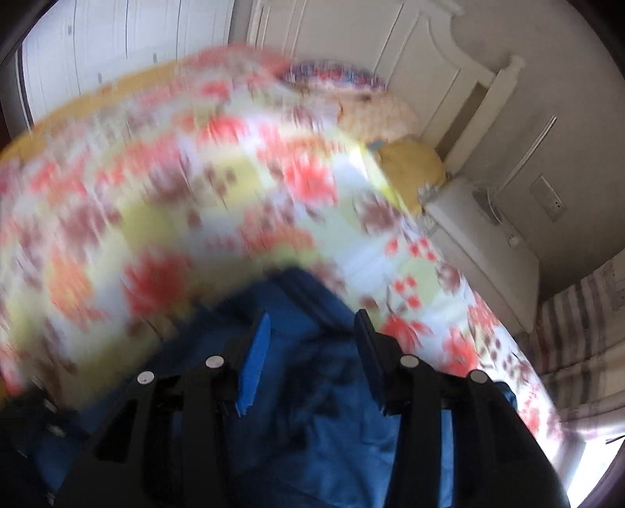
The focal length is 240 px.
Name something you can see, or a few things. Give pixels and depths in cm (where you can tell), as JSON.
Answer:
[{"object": "jacket", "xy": [320, 410]}, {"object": "white nightstand", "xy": [481, 242], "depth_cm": 58.9}]

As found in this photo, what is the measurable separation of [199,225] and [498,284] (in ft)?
2.336

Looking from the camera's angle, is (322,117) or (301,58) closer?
(322,117)

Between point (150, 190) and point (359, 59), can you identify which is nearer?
point (150, 190)

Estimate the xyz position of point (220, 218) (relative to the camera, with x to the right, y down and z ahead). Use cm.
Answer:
(-9.8, -4.2, 24.7)

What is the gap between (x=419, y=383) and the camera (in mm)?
65

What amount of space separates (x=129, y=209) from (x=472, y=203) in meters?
0.902

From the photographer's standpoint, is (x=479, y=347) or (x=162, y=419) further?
(x=479, y=347)

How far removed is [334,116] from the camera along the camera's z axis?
615mm

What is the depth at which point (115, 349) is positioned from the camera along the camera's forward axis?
0.512ft

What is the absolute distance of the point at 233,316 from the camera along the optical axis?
0.651ft

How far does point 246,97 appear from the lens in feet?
0.990

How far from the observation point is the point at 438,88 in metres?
0.652

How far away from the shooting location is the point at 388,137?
695mm

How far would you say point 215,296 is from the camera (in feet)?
0.687

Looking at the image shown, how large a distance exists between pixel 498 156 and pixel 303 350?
94.5cm

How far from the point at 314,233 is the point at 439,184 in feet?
2.133

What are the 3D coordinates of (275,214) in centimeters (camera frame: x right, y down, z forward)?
(-4.2, -4.9, 27.2)
